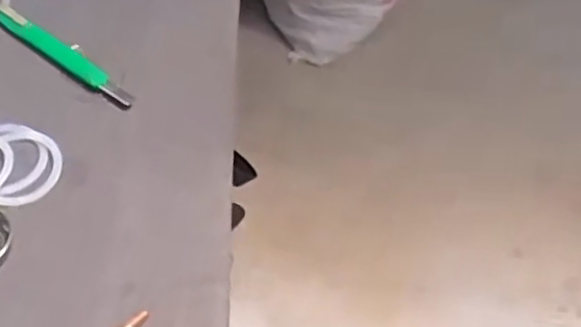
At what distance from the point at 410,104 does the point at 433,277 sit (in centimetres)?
57.0

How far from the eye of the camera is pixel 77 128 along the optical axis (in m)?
0.451

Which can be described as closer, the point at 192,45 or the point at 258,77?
the point at 192,45

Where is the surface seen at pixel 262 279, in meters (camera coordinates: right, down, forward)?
(-0.049, 0.197, 1.169)

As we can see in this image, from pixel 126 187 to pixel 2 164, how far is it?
8.3cm

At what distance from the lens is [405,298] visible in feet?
4.029

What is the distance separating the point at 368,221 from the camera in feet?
4.453

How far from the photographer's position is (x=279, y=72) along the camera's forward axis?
5.063 feet

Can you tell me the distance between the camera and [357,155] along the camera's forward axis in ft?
5.227

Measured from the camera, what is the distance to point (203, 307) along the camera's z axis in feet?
1.260

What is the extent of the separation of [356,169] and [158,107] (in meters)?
1.077

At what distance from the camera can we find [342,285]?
1.232 metres

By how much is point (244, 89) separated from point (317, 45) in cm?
20.1

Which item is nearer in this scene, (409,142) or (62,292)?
(62,292)

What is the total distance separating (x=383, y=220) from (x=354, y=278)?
0.168 metres

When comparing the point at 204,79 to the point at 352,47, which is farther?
the point at 352,47

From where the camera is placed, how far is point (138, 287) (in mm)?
383

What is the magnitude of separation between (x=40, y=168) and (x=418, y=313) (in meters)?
0.908

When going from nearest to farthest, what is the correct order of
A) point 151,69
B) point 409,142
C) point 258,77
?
1. point 151,69
2. point 258,77
3. point 409,142

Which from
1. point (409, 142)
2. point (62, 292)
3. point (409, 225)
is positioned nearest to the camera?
point (62, 292)

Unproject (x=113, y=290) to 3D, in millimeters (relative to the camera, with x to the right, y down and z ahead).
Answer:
(-101, 72, 383)

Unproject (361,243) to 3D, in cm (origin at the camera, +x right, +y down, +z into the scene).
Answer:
(13.0, 14.7, 129.9)

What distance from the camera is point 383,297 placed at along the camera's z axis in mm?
1226
